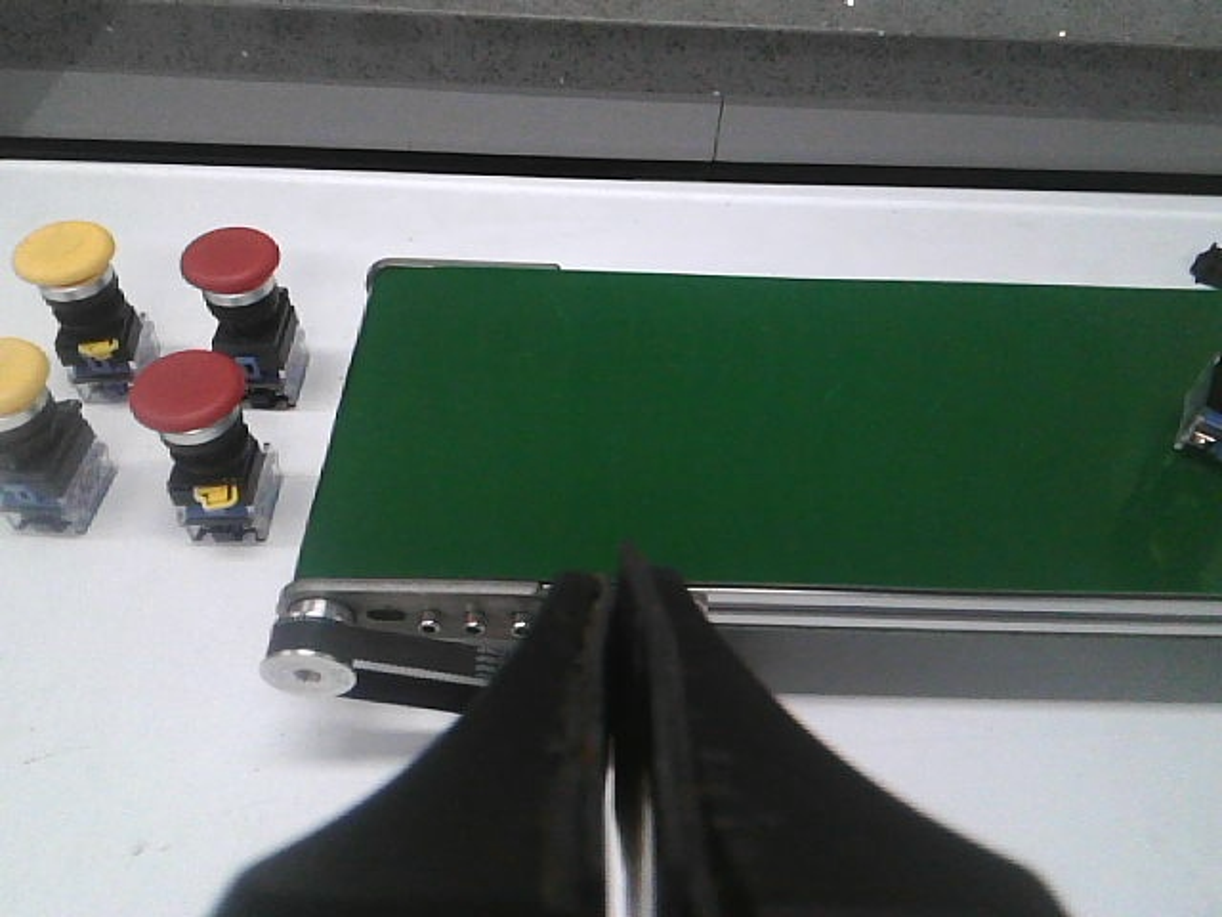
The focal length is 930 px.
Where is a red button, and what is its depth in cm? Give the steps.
Position in the image: (231, 258)
Edge pixels: (182, 260), (277, 260)
Size in pixels = 277 − 182 = 95 px
True size ≈ 3.6 cm
Depth = focal length × true size ÷ size in pixels = 930 × 3.6 ÷ 95 = 35.2 cm
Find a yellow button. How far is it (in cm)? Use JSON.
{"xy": [69, 253], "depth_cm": 37.7}
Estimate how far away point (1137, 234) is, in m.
0.536
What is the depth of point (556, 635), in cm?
9.8
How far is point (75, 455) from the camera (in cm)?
36.7
